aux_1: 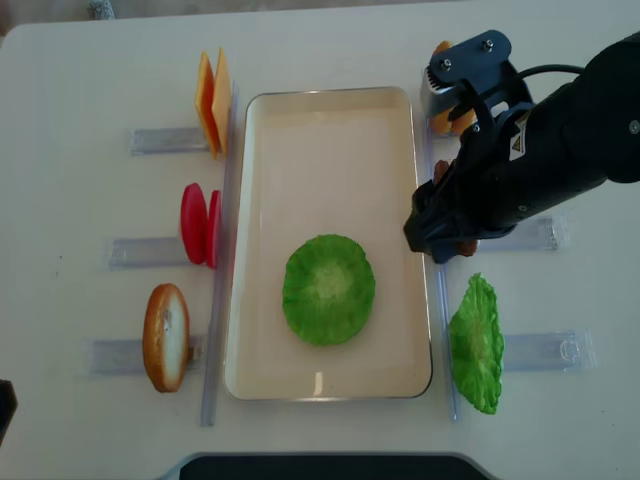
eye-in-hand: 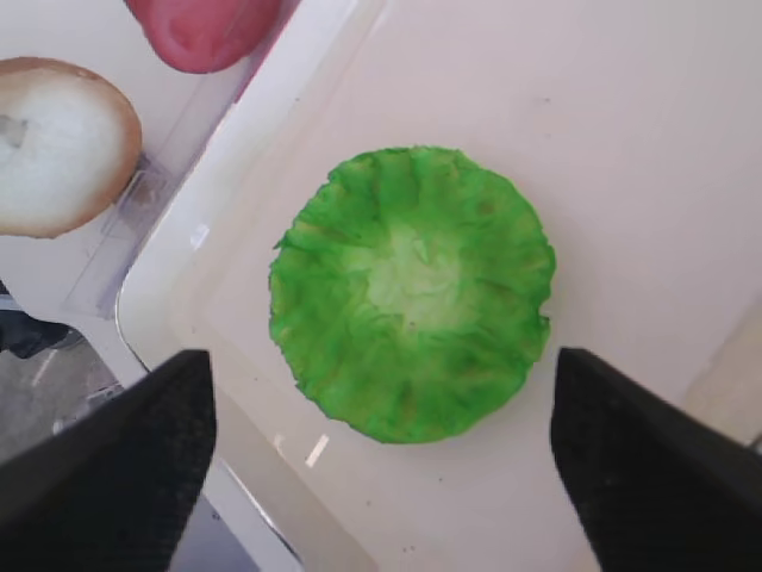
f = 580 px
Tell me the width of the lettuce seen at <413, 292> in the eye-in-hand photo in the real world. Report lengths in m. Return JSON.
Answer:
{"value_m": 0.117}
